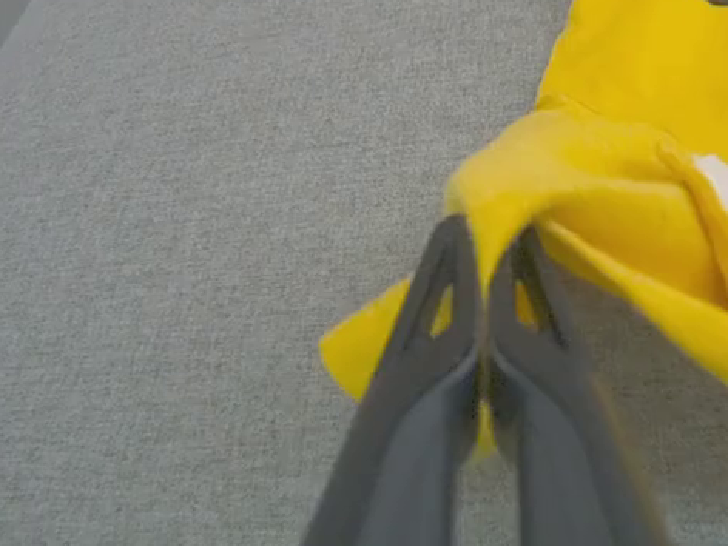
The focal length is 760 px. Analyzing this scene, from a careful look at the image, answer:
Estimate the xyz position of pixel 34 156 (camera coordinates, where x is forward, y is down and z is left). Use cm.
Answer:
(29.8, -4.5, 12.5)

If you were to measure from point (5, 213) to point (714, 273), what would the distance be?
9.76 inches

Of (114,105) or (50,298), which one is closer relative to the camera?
(50,298)

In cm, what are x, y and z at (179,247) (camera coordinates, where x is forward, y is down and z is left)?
(24.8, -0.9, 5.8)

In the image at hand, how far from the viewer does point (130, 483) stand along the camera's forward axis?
8.37 inches

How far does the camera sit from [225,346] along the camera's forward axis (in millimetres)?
224

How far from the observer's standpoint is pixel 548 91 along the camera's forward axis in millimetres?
219

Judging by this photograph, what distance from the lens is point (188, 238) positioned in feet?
0.817

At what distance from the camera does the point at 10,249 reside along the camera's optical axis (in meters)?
0.274

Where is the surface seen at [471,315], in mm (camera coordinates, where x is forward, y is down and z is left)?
(86, 5, -12)

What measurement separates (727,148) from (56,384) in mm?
205

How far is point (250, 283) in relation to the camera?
0.232 metres

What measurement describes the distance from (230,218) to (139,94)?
8.4 cm

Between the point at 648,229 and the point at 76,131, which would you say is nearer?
the point at 648,229

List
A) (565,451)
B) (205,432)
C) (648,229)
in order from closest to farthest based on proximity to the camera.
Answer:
1. (565,451)
2. (648,229)
3. (205,432)

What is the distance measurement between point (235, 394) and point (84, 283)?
72 millimetres

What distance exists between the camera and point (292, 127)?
26.1cm

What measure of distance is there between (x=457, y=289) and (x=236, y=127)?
0.641 ft

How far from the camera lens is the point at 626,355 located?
0.614 feet

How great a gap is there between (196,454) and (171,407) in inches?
0.65

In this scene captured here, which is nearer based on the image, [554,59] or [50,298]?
[554,59]

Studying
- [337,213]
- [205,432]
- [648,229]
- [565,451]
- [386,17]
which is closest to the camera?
[565,451]

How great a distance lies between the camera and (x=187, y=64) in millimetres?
298
